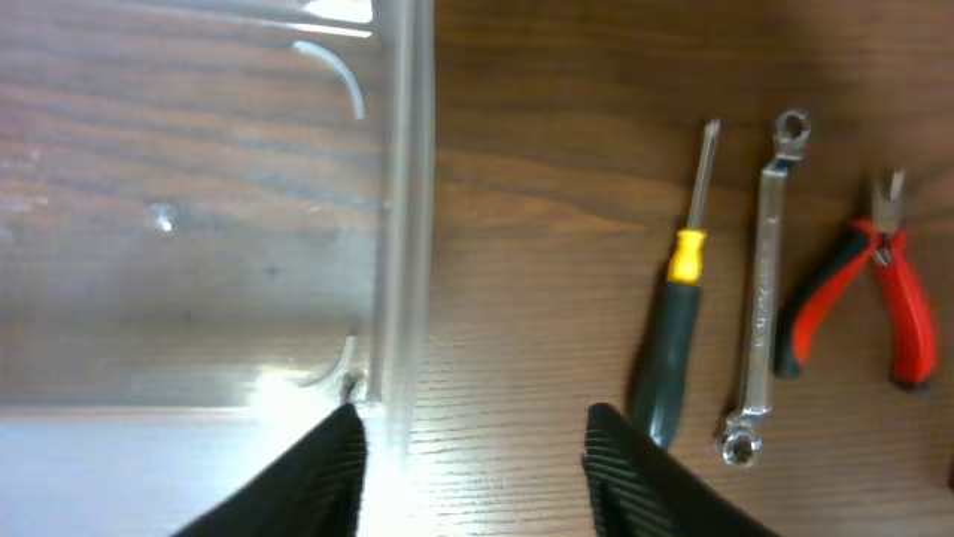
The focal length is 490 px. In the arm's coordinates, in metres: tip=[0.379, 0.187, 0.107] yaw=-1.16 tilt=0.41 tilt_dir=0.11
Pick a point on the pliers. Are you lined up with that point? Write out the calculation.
Pliers: at (875, 240)
Going straight down, the gripper lands at: (439, 337)
Offset right in the picture ≈ 0.203 m
Offset up in the picture ≈ 0.043 m
Picture right, in the arm's axes = (cos(yaw), sin(yaw)) = (cos(-1.16), sin(-1.16)) = (0.399, -0.917)
Picture up, in the arm's axes = (-sin(yaw), cos(yaw)) = (0.917, 0.399)
Move = offset right × picture right + offset up × picture up = 0.203 × (0.399, -0.917) + 0.043 × (0.917, 0.399) = (0.120, -0.169) m
Target = tip + move = (0.379, 0.187) + (0.120, -0.169) = (0.499, 0.018) m
Distance to move = √(0.120² + (-0.169)²) = 0.207 m
Lined up (within 0.02 m)? 0.207 ≥ 0.02, so no
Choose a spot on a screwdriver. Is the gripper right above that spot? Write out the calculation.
Screwdriver: at (653, 410)
Going straight down, the gripper lands at: (439, 337)
Offset right in the picture ≈ 0.093 m
Offset up in the picture ≈ -0.030 m
Picture right, in the arm's axes = (cos(yaw), sin(yaw)) = (cos(-1.16), sin(-1.16)) = (0.399, -0.917)
Picture up, in the arm's axes = (-sin(yaw), cos(yaw)) = (0.917, 0.399)
Move = offset right × picture right + offset up × picture up = 0.093 × (0.399, -0.917) + (-0.030) × (0.917, 0.399) = (0.010, -0.097) m
Target = tip + move = (0.379, 0.187) + (0.010, -0.097) = (0.389, 0.090) m
Distance to move = √(0.010² + (-0.097)²) = 0.098 m
Lined up (within 0.02 m)? 0.098 ≥ 0.02, so no
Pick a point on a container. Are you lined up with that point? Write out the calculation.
Container: at (216, 121)
Going straight down, the gripper lands at: (439, 337)
Offset right in the picture ≈ -0.089 m
Offset up in the picture ≈ 0.089 m
Picture right, in the arm's axes = (cos(yaw), sin(yaw)) = (cos(-1.16), sin(-1.16)) = (0.399, -0.917)
Picture up, in the arm's axes = (-sin(yaw), cos(yaw)) = (0.917, 0.399)
Move = offset right × picture right + offset up × picture up = -0.089 × (0.399, -0.917) + 0.089 × (0.917, 0.399) = (0.046, 0.117) m
Target = tip + move = (0.379, 0.187) + (0.046, 0.117) = (0.425, 0.304) m
Distance to move = √(0.046² + 0.117²) = 0.126 m
Lined up (within 0.02 m)? 0.126 ≥ 0.02, so no
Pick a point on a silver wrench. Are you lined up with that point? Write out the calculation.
Silver wrench: at (740, 440)
Going straight down, the gripper lands at: (439, 337)
Offset right in the picture ≈ 0.144 m
Offset up in the picture ≈ -0.052 m
Picture right, in the arm's axes = (cos(yaw), sin(yaw)) = (cos(-1.16), sin(-1.16)) = (0.399, -0.917)
Picture up, in the arm's axes = (-sin(yaw), cos(yaw)) = (0.917, 0.399)
Move = offset right × picture right + offset up × picture up = 0.144 × (0.399, -0.917) + (-0.052) × (0.917, 0.399) = (0.010, -0.153) m
Target = tip + move = (0.379, 0.187) + (0.010, -0.153) = (0.389, 0.034) m
Distance to move = √(0.010² + (-0.153)²) = 0.153 m
Lined up (within 0.02 m)? 0.153 ≥ 0.02, so no
